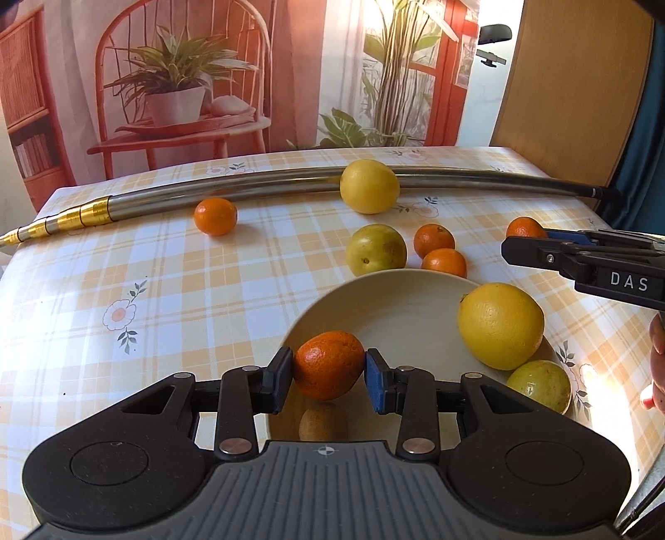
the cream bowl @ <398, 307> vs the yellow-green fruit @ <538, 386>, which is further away Looks like the cream bowl.
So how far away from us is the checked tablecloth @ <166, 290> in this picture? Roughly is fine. The depth is 226 mm.
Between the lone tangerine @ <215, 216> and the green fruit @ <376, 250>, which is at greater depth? The lone tangerine is deeper.
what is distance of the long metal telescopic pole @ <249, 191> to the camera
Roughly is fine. Roughly 309 mm.
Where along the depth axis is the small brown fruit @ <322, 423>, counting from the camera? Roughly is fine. Around 142 mm.
